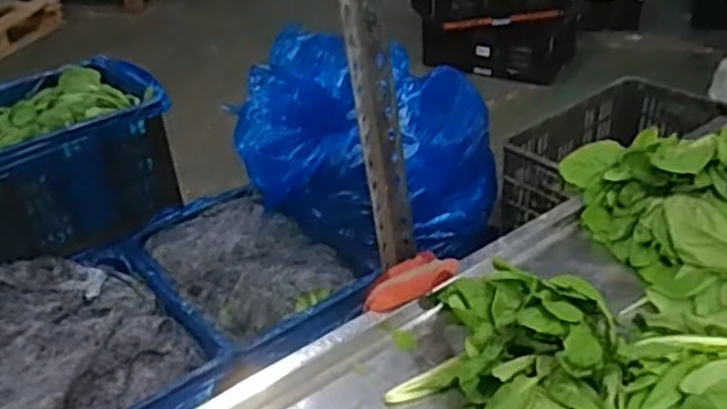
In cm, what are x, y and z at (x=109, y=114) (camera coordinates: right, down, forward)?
(-52.4, -18.5, 149.5)

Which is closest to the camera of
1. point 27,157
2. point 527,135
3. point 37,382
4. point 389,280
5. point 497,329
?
point 497,329

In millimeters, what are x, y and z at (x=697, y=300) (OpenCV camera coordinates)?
(333, 96, 731)

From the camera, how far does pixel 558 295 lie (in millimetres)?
613

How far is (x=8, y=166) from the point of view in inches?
54.02

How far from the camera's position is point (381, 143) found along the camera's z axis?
67.0cm

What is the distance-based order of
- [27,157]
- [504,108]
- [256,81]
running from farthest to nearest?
[504,108] → [256,81] → [27,157]

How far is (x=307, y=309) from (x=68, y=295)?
48.1 cm

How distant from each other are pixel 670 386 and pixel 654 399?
17mm

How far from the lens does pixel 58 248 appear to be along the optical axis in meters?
1.519

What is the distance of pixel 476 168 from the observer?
1499 mm

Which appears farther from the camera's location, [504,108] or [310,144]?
[504,108]

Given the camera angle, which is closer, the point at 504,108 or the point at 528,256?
the point at 528,256

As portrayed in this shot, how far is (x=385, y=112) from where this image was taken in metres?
0.655

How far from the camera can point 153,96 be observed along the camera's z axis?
60.34 inches

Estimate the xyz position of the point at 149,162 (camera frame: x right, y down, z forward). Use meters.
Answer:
(-0.464, -0.091, 1.574)

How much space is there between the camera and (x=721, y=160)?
768mm

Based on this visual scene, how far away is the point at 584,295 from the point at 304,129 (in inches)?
38.44

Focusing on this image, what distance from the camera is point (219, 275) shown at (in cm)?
147.5

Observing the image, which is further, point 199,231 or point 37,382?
point 199,231

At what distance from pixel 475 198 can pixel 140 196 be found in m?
0.732

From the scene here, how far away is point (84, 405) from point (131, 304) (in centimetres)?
23.6

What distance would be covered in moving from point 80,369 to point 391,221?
0.756 metres
